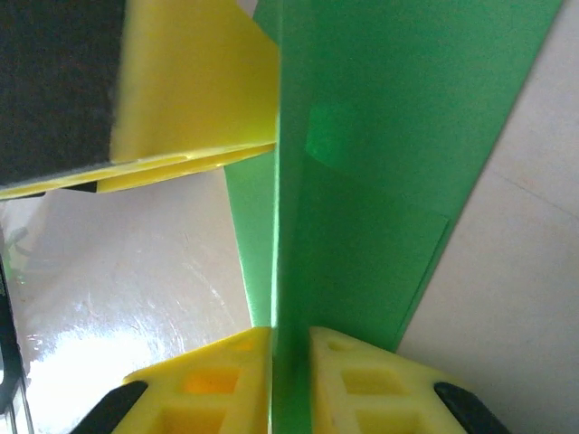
**Question:** Compute the displacement from the fingertips to the plane located at (380, 163) in the end-effector frame.
**Answer:** Right by 2.2 cm / up by 4.4 cm / forward by 1.8 cm

